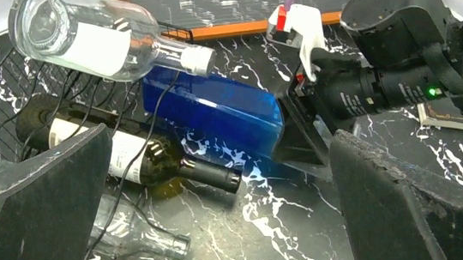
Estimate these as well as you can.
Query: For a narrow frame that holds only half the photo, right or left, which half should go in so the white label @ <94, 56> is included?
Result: Left
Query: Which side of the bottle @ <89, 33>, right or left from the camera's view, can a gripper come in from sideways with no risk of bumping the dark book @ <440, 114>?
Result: Left
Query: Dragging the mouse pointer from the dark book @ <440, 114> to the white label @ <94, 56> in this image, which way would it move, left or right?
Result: Left
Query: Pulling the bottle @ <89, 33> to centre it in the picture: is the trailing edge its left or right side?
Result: Left
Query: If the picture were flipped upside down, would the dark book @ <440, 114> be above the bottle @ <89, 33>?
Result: Yes
